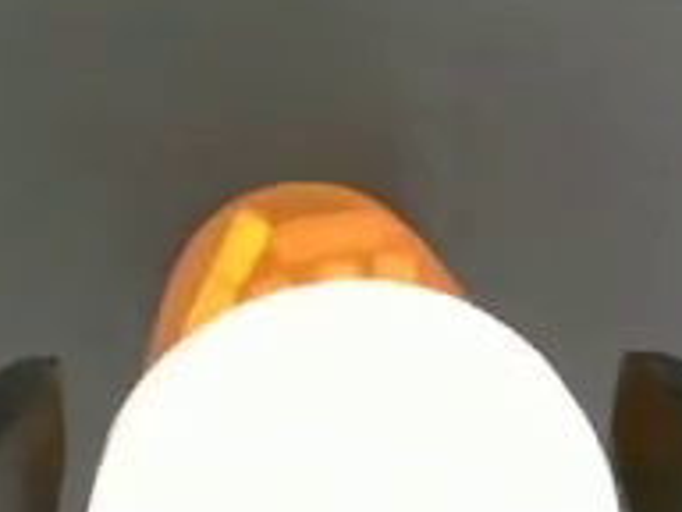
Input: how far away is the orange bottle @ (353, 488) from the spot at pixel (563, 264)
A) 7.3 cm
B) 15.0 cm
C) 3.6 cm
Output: A) 7.3 cm
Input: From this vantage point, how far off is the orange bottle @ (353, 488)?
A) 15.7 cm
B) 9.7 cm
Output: B) 9.7 cm
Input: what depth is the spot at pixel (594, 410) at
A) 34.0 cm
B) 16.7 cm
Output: B) 16.7 cm
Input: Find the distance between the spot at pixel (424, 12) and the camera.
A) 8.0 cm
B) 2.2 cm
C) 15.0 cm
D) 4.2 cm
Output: C) 15.0 cm
